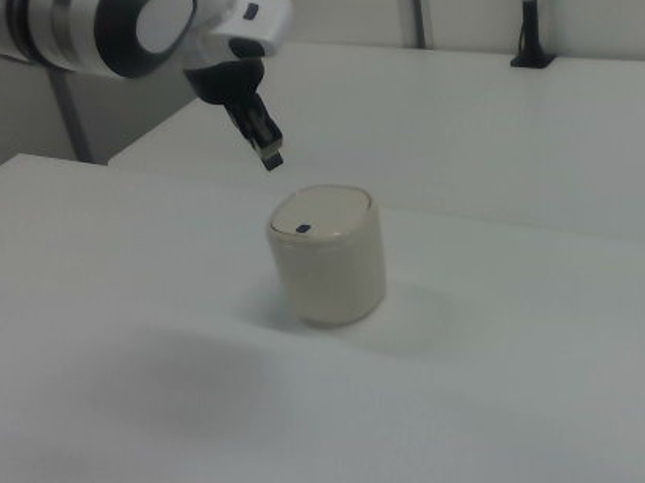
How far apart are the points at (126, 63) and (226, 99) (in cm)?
16.7
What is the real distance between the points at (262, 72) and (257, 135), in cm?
6.4
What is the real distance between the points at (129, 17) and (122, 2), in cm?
1.3
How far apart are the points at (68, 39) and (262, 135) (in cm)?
23.4
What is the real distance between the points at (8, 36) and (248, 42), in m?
0.204
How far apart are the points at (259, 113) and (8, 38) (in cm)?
25.0
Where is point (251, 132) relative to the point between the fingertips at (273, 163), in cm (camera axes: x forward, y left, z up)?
-6.3, 1.5, 2.7
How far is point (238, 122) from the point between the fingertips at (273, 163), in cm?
9.3
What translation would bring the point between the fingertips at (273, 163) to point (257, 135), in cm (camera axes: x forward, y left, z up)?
-9.5, 0.4, 1.9
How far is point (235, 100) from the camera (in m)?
0.943
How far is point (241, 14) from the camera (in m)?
0.878
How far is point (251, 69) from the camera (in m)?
0.934
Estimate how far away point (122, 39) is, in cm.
76.7
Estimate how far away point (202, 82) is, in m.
0.925
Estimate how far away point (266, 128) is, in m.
0.963
